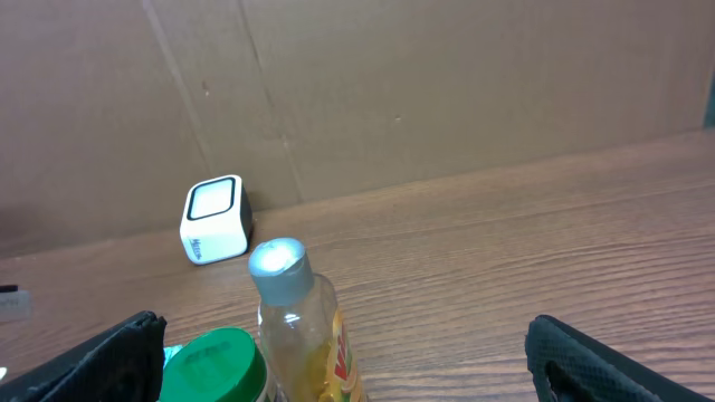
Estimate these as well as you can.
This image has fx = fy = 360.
To shove the green-lidded jar toward the middle of the image, which side of it do you press on, right or left?
left
If a hand at the photo's centre reaches for the green-lidded jar, does it go left or right?
left
